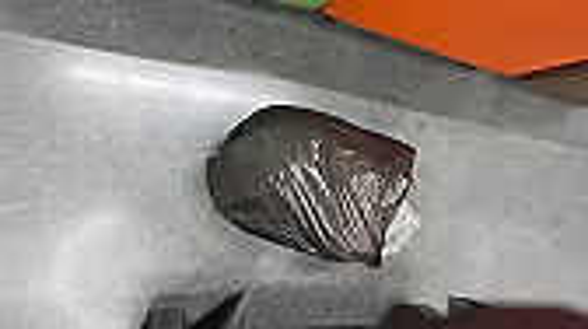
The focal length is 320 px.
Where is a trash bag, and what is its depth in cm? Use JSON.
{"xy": [292, 187], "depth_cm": 48.5}
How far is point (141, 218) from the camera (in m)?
0.604
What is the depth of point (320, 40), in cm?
74.9
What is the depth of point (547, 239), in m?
1.107
